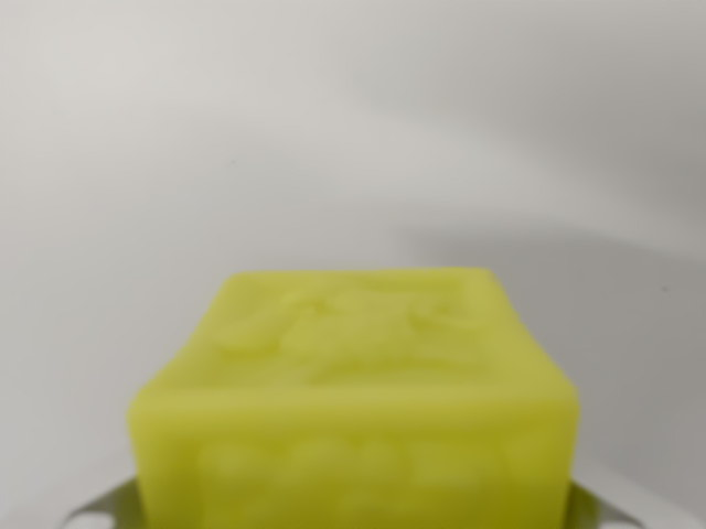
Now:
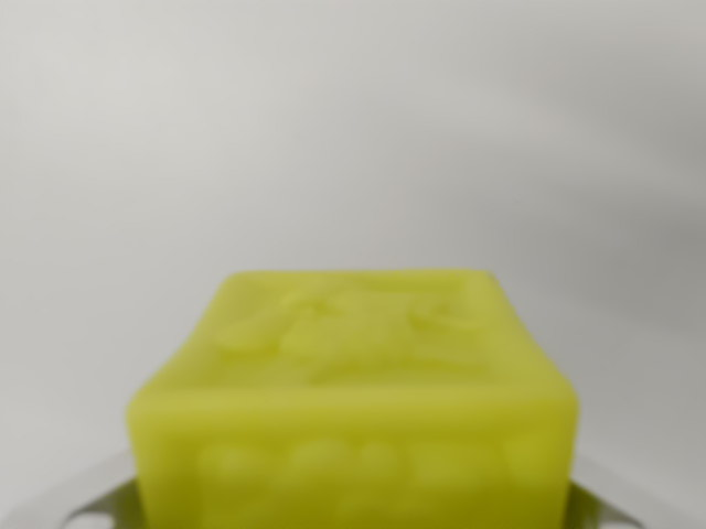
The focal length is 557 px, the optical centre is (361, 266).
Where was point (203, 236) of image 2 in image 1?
[54, 354]
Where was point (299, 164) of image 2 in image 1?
[234, 220]
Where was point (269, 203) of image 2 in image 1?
[178, 293]
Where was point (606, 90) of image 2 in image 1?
out of view
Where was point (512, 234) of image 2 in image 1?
[649, 350]
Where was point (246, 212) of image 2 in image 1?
[134, 309]
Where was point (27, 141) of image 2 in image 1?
out of view
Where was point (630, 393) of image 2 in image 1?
out of view
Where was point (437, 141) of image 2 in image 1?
[508, 174]
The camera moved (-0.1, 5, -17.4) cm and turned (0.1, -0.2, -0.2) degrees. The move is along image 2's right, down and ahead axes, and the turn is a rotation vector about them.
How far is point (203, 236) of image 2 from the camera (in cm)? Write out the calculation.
Match in image 1: (54, 354)
Lens distortion: small
With the camera's turn undone = (54, 354) rotated by (-0.1, 0.2, 0.2) degrees = (56, 354)
Parallax in x = 56 − 203 = -147 px
Pixels from centre = 56 − 361 = -305 px
Depth = (focal length × move right − pixels from centre × move ahead) / parallax = (557 × (-0.1) − (-305) × (-17.4)) / (-147) = (-55.7 − 5307) / (-147) = -5362.7 / (-147) = 36.5 cm
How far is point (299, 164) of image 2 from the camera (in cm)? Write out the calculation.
Match in image 1: (234, 220)
Lens distortion: small
With the camera's turn undone = (234, 220) rotated by (-0.1, 0.2, 0.2) degrees = (236, 221)
Parallax in x = 236 − 299 = -63 px
Pixels from centre = 236 − 361 = -125 px
Depth = (focal length × move right − pixels from centre × move ahead) / parallax = (557 × (-0.1) − (-125) × (-17.4)) / (-63) = (-55.7 − 2175) / (-63) = -2230.7 / (-63) = 35.4 cm
